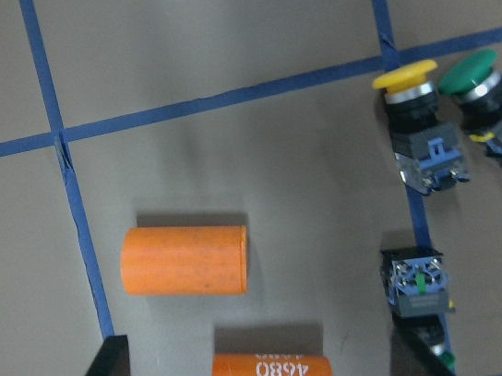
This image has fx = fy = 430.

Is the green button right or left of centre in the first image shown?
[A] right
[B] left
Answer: [A] right
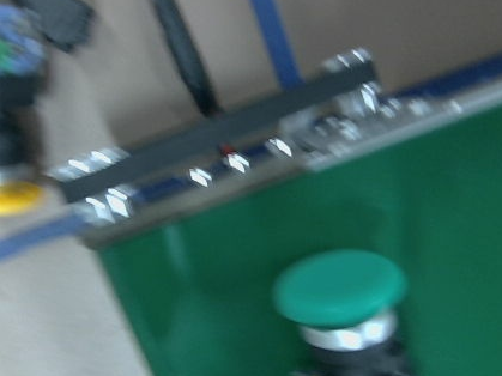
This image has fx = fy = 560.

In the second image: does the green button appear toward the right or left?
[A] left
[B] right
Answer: [B] right
